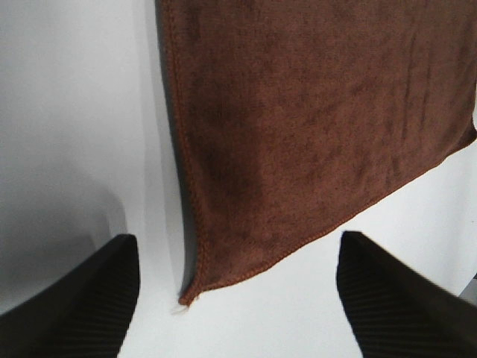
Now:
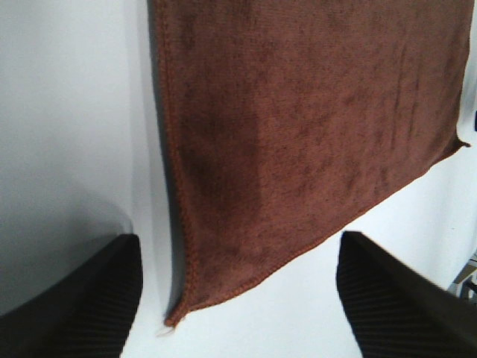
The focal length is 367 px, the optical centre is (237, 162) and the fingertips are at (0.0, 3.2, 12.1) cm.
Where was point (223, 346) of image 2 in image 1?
[236, 327]
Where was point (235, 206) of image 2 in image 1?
[243, 192]
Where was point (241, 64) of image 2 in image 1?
[246, 54]
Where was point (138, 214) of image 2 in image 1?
[150, 197]
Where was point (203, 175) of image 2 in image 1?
[211, 161]
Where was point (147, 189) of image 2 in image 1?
[158, 173]
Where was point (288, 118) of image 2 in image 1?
[294, 107]
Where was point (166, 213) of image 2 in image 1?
[178, 197]
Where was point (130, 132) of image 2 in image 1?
[141, 120]
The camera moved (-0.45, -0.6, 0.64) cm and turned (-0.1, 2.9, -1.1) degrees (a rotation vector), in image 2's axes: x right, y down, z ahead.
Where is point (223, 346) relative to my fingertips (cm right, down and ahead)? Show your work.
Same point in image 1: (236, 327)
Lens distortion: small
Without the rotation = (236, 327) rotated by (0.1, -2.9, 1.1) degrees = (214, 326)
Shift in y = 326 - 346 = -20 px
Pixels from centre = 326 - 162 = 164 px
Depth = (focal length · move down - pixels from centre · move ahead) / shift = (367 · (-0.6) - 164 · 0.64) / (-20) = (-220.2 - 104.96) / (-20) = -325.16 / (-20) = 16.3 cm
Right of the camera = (x - centre x) · depth / focal length = (223 - 237) · 16.3 / 367 = -0.6 cm
Down from the camera = (y - centre y) · depth / focal length = (346 - 162) · 16.3 / 367 = 8.2 cm
Offset = (right, down, depth) - fingertips = (-0.6, 8.2, 16.3) - (0.0, 3.2, 12.1) = (-0.6, 5.0, 4.2) cm
Between the fingers? no
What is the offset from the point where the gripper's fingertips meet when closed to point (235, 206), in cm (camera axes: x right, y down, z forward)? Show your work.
Same point in image 1: (243, 192)
Lens distortion: small
Without the rotation = (243, 192) rotated by (0.1, -2.9, 1.1) degrees = (224, 191)
Shift in y = 191 - 206 = -15 px
Pixels from centre = 191 - 162 = 29 px
Depth = (focal length · move down - pixels from centre · move ahead) / shift = (367 · (-0.6) - 29 · 0.64) / (-15) = (-220.2 - 18.56) / (-15) = -238.76 / (-15) = 15.9 cm
Right of the camera = (x - centre x) · depth / focal length = (235 - 237) · 15.9 / 367 = -0.1 cm
Down from the camera = (y - centre y) · depth / focal length = (206 - 162) · 15.9 / 367 = 1.9 cm
Offset = (right, down, depth) - fingertips = (-0.1, 1.9, 15.9) - (0.0, 3.2, 12.1) = (-0.1, -1.3, 3.8) cm
Between the fingers? no
